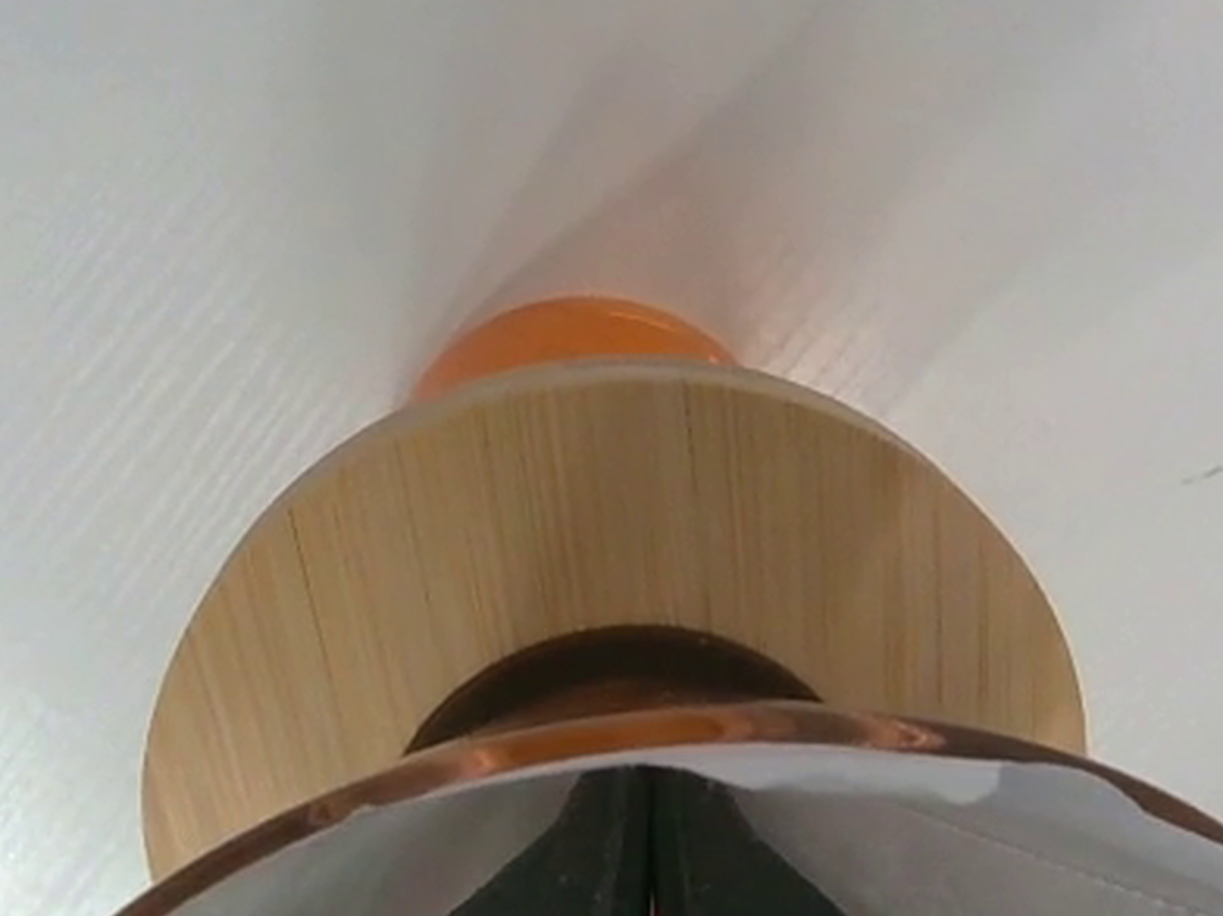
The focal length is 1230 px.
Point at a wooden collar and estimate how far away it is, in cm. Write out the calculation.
Pixel: (620, 523)
Endpoints: (180, 645), (1002, 533)
Size in pixels = √((1002 − 180)² + (645 − 533)²) = 830 px
Real size ≈ 10.1 cm
Depth = focal length × real size ÷ size in pixels = 1230 × 10.1 ÷ 830 = 15.0 cm
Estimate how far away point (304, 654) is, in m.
0.15
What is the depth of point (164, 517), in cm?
27.7
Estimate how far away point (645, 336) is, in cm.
25.6
